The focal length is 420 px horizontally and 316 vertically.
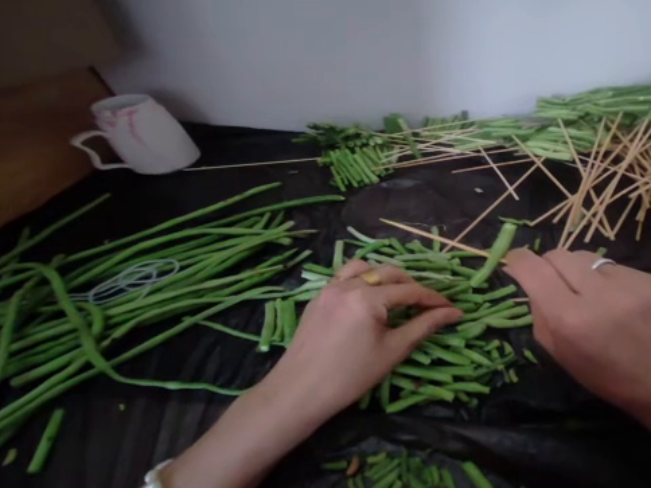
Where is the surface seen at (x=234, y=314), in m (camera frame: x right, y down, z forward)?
(-0.071, 0.077, 0.405)

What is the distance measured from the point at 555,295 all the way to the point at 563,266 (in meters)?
0.023

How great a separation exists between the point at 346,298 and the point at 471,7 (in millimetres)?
520

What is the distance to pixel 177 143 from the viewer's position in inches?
24.45

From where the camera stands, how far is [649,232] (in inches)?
13.78

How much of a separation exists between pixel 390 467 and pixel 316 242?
0.861 ft

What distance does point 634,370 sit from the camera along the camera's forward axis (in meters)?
0.176

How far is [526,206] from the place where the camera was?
0.431 metres

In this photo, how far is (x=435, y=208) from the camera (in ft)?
1.509

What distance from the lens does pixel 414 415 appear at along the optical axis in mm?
290

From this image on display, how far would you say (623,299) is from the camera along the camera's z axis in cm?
17.5

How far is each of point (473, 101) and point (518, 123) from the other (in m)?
0.103

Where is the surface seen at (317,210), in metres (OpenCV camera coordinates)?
(-0.007, -0.053, 0.508)

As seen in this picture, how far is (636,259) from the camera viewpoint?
33.6cm

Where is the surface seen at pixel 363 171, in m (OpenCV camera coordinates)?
(0.047, -0.122, 0.529)

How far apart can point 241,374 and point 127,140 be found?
1.382ft

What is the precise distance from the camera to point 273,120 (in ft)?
2.123
